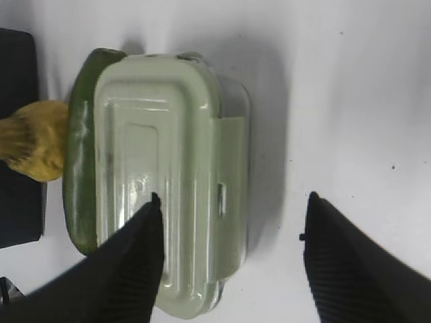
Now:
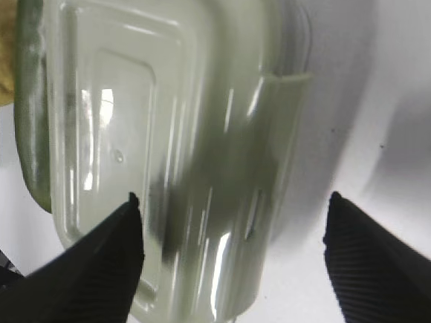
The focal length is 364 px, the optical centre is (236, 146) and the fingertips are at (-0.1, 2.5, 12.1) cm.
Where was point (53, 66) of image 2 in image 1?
[100, 139]
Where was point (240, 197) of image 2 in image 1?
[209, 189]
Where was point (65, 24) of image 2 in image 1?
[107, 114]
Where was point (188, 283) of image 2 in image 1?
[187, 256]
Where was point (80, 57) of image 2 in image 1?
[116, 131]
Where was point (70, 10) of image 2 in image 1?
[110, 105]
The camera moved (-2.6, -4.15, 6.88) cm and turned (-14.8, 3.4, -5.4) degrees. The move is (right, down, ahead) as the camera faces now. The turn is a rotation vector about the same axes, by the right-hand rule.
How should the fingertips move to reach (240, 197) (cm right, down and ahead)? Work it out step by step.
Same point in image 1: (209, 189)
Lens distortion: small
Without the rotation = (209, 189) rotated by (14.8, -3.4, 5.4) degrees = (187, 91)
Disparity in y = 91 - 197 = -106 px
Pixels from centre = 91 - 146 = -55 px
Depth = (focal length * move down - pixels from centre * move ahead) / disparity = (364 * (-4.15) - (-55) * 6.88) / (-106) = (-1510.6 - (-378.4)) / (-106) = -1132.2 / (-106) = 10.7 cm
Right of the camera = (x - centre x) * depth / focal length = (240 - 236) * 10.7 / 364 = 0.1 cm
Down from the camera = (y - centre y) * depth / focal length = (197 - 146) * 10.7 / 364 = 1.5 cm
Offset = (right, down, depth) - fingertips = (0.1, 1.5, 10.7) - (-0.1, 2.5, 12.1) = (0.2, -1.0, -1.4) cm
Would the fingertips close on that exact spot? maybe
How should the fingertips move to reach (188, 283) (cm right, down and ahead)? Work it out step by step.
Same point in image 1: (187, 256)
Lens distortion: small
Without the rotation = (187, 256) rotated by (14.8, -3.4, 5.4) degrees = (162, 154)
Disparity in y = 154 - 283 = -129 px
Pixels from centre = 154 - 146 = 8 px
Depth = (focal length * move down - pixels from centre * move ahead) / disparity = (364 * (-4.15) - 8 * 6.88) / (-129) = (-1510.6 - 55.04) / (-129) = -1565.64 / (-129) = 12.1 cm
Right of the camera = (x - centre x) * depth / focal length = (188 - 236) * 12.1 / 364 = -1.6 cm
Down from the camera = (y - centre y) * depth / focal length = (283 - 146) * 12.1 / 364 = 4.6 cm
Offset = (right, down, depth) - fingertips = (-1.6, 4.6, 12.1) - (-0.1, 2.5, 12.1) = (-1.5, 2.1, 0.0) cm
Would the fingertips close on that exact spot? maybe
